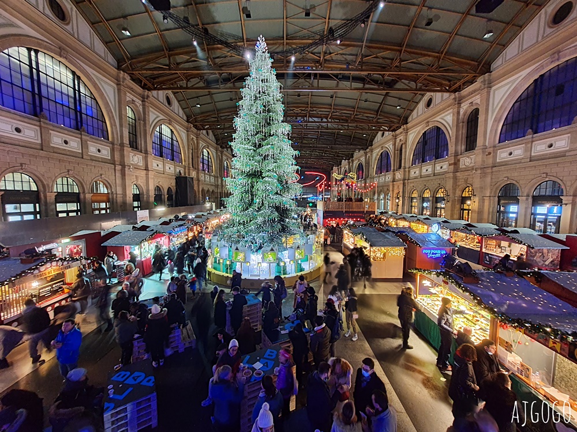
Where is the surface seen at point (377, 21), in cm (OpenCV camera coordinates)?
(551, -1211, 1479)

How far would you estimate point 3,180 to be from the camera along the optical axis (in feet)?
33.2

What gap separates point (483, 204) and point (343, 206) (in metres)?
11.1

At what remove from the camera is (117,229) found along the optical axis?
12281mm

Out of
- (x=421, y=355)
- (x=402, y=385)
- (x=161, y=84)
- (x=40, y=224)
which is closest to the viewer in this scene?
(x=402, y=385)

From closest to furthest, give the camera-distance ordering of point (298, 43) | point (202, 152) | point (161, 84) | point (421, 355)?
point (421, 355) → point (298, 43) → point (161, 84) → point (202, 152)

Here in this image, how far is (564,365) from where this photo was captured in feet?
11.7

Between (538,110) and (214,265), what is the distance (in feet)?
66.7

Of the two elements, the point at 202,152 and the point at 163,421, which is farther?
the point at 202,152

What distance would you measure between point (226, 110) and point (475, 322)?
29.5 m

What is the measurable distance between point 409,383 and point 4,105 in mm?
17203

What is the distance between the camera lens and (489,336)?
448 centimetres

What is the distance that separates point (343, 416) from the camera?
248 centimetres

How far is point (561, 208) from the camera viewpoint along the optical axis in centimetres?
1288

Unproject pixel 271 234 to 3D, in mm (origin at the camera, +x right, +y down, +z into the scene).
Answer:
(-726, 799, 10141)

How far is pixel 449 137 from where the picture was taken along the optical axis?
20.8 meters

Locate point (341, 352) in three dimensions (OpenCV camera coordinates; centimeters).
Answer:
(124, 318, 554)

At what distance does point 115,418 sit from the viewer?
3.22m

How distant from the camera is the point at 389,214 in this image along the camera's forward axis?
24.9 metres

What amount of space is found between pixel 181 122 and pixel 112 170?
38.5 ft

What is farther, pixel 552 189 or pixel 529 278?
pixel 552 189

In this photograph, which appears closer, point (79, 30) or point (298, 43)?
point (79, 30)

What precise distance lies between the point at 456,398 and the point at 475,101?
21.9 meters
